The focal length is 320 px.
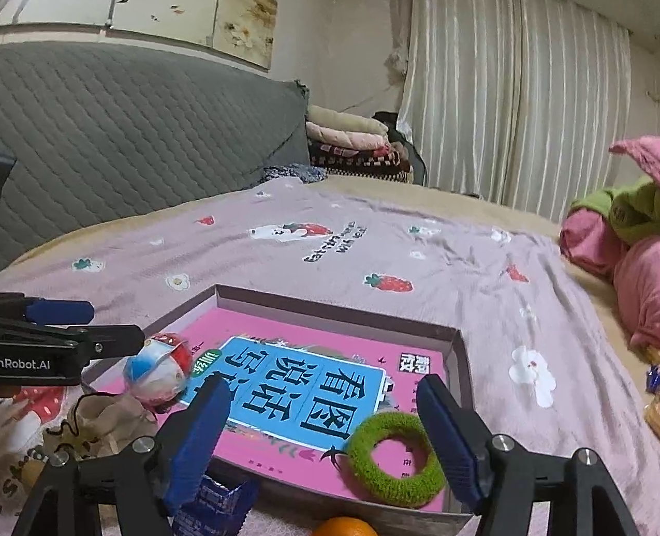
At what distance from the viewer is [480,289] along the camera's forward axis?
49.6 centimetres

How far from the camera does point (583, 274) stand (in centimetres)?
64.1

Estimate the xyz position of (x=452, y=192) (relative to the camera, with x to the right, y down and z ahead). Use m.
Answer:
(1.081, -0.689, 2.634)

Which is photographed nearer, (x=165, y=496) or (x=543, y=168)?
(x=165, y=496)

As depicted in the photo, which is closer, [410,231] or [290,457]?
[290,457]

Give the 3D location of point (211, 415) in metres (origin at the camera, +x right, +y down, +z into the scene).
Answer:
(-0.039, 0.048, 0.092)

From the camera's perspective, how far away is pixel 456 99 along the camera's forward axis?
2299 mm

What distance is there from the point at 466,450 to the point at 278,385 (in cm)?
21.8

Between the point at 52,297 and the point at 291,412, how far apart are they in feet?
1.37

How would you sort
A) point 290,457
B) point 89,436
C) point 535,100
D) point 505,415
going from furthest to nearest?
point 535,100 → point 505,415 → point 290,457 → point 89,436

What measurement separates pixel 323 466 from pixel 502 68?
3.02 m

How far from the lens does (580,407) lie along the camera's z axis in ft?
0.78

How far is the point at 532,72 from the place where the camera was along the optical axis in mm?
1920

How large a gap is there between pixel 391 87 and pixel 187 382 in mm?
2891

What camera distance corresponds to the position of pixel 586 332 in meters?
0.35

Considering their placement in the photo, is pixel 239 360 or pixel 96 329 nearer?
pixel 96 329

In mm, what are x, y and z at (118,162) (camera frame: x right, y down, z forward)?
(-597, -316, 728)

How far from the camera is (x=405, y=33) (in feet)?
7.27

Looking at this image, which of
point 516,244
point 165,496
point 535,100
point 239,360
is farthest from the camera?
point 535,100

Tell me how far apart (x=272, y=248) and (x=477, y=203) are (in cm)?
117.1

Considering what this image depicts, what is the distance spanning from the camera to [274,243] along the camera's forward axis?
608mm

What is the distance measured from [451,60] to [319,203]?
229.9 cm

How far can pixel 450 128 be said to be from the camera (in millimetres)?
2421
